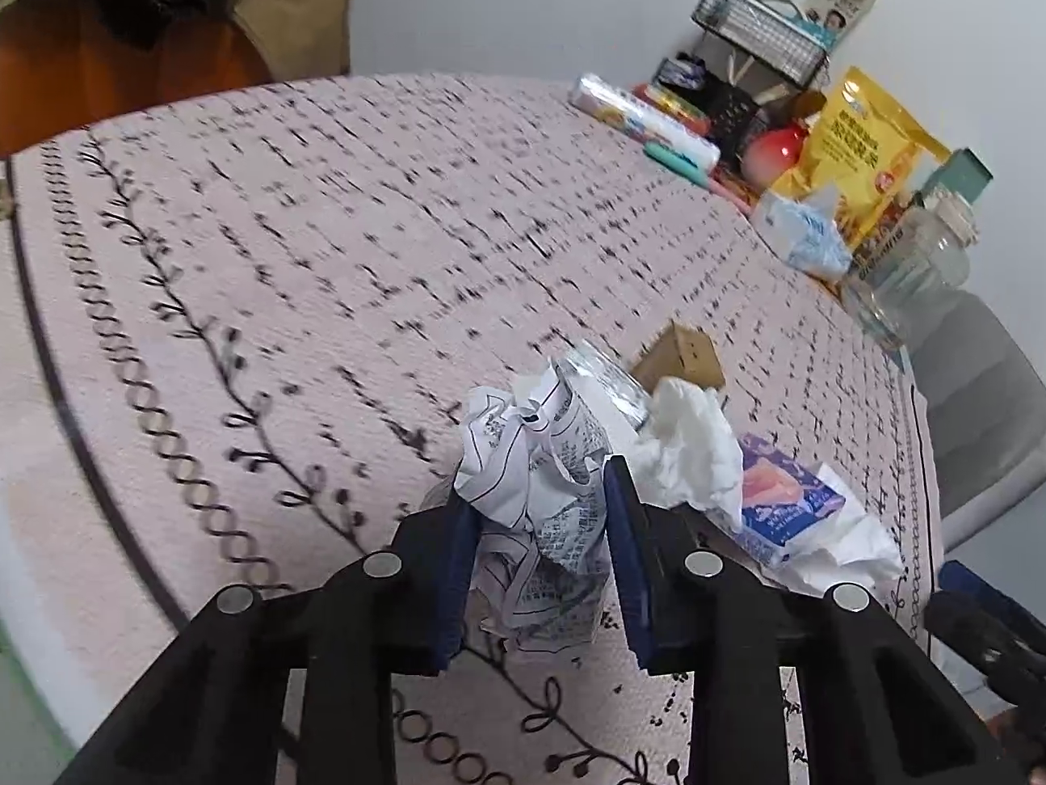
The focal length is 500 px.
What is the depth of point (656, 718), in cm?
14.0
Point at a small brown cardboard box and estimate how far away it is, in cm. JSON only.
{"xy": [681, 352], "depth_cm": 21.7}
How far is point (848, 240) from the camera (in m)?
0.671
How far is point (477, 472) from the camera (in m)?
0.104
